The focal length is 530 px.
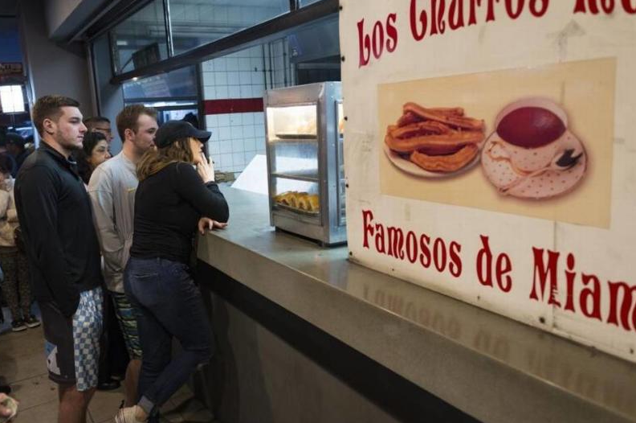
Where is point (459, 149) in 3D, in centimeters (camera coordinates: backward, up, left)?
(-152, 18, -41)

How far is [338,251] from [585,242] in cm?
115

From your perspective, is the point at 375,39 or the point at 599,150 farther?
the point at 375,39

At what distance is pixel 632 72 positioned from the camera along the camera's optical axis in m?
1.11

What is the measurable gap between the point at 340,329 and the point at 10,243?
4.12m

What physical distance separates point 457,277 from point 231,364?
188 cm

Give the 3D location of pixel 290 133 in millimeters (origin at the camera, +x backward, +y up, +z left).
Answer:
(-2554, 376, 136)

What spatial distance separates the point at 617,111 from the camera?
115cm

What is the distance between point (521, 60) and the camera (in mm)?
1324

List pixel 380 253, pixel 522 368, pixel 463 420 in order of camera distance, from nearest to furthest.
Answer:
pixel 522 368, pixel 463 420, pixel 380 253

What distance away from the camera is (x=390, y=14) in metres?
1.71

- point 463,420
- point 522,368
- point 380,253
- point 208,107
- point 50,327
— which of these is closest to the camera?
point 522,368

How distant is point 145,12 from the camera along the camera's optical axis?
5.48 meters

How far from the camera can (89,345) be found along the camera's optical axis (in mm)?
2582

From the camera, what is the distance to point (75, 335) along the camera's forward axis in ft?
8.33

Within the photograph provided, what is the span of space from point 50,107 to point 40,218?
63 cm

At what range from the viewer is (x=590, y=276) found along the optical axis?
124 centimetres

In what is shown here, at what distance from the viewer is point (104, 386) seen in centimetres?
382

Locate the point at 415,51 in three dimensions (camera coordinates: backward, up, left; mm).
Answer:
(-1630, 491, -298)

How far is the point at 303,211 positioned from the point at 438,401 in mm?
1103

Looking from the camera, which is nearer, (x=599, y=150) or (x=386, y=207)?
(x=599, y=150)

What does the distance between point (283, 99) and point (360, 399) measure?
4.51ft
